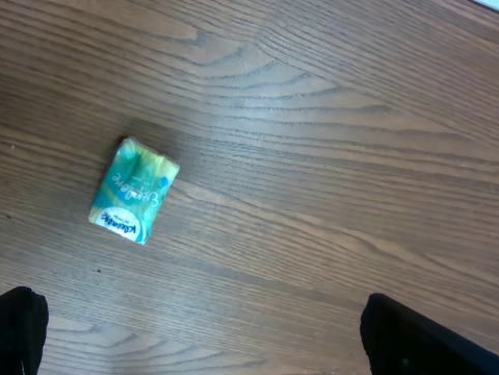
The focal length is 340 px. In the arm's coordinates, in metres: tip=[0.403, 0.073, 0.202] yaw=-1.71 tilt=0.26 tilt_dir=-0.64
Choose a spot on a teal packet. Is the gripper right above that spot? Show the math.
Teal packet: pixel (141, 172)
Going straight down, the gripper lands at: (170, 179)
Gap right in the image ~ -0.022 m
Gap up in the image ~ 0.006 m
Image right, in the arm's axes = (cos(yaw), sin(yaw)) = (cos(-1.71), sin(-1.71)) = (-0.139, -0.990)
Image up, in the arm's axes = (-sin(yaw), cos(yaw)) = (0.990, -0.139)
Move = gap right * image right + gap up * image up = -0.022 * (-0.139, -0.990) + 0.006 * (0.990, -0.139) = (0.009, 0.021) m
New position = tip + move = (0.403, 0.073) + (0.009, 0.021) = (0.412, 0.094) m
Length of the move = sqrt(0.009**2 + 0.021**2) = 0.023 m
Lined up (within 0.02 m)? 0.023 >= 0.02, so no
